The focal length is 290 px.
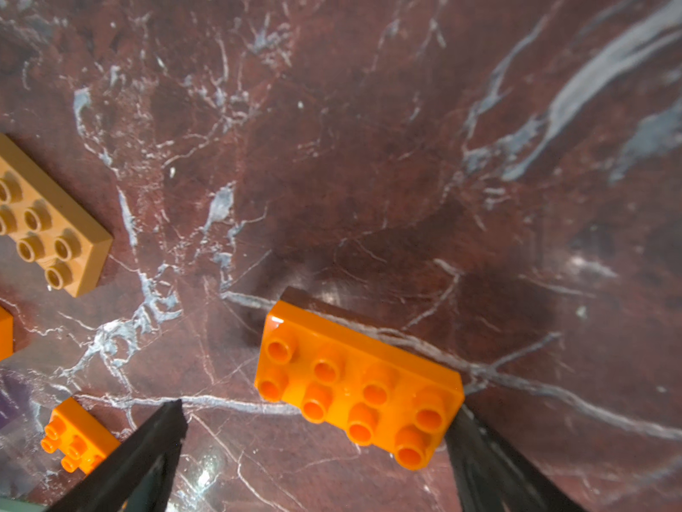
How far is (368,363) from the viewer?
91mm

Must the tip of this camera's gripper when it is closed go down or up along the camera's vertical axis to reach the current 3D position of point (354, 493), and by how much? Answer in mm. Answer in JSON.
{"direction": "down", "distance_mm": 45}

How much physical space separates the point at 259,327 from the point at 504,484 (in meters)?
0.08

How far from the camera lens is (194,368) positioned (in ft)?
0.41

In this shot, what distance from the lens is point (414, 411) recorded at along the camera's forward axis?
0.293ft

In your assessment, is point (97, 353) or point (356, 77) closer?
point (356, 77)

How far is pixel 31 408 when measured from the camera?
0.17 metres

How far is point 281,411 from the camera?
0.12m

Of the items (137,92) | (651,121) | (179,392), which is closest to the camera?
(651,121)

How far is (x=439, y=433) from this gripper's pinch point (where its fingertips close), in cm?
3.9

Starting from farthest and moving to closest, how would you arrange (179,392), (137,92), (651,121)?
1. (179,392)
2. (137,92)
3. (651,121)

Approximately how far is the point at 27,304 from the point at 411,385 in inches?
7.79

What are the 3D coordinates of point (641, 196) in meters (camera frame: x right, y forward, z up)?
(0.068, 0.073, 0.013)

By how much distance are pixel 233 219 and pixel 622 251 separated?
10.8cm

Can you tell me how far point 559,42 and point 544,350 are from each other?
0.07 m

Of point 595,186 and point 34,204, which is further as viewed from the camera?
point 34,204

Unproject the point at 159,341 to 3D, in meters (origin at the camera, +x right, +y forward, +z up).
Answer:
(-0.083, 0.124, -0.036)

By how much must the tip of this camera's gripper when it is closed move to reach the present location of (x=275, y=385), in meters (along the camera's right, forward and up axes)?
(-0.013, -0.001, 0.009)

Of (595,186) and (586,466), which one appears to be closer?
(595,186)

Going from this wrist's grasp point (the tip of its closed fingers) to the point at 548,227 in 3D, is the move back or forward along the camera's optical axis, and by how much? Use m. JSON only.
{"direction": "back", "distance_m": 0.017}

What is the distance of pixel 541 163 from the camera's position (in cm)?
7.4

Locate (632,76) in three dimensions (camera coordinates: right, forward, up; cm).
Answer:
(6.1, 6.6, 3.5)

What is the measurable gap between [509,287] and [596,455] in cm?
5.7

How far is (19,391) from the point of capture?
169mm

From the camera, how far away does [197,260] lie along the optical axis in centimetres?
10.5

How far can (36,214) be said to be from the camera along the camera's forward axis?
3.89 inches

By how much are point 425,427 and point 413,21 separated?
102 mm
